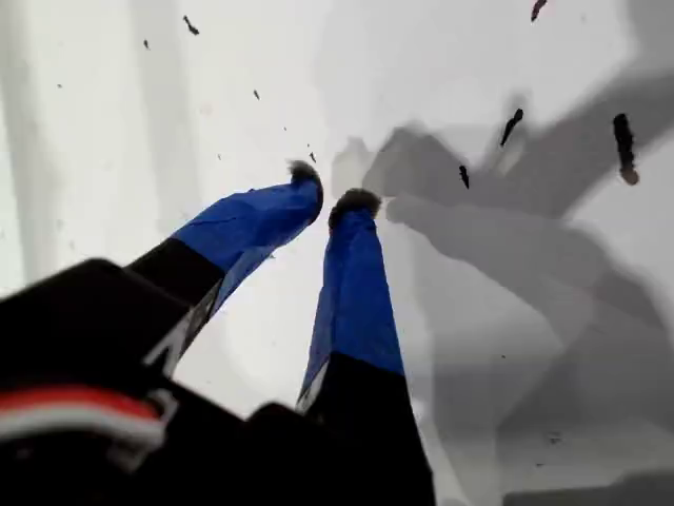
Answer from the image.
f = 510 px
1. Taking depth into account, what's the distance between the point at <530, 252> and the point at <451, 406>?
Roughly 0.067 metres.
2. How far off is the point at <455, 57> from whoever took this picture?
Its depth is about 0.147 metres.
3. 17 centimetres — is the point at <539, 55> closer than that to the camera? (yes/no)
Yes
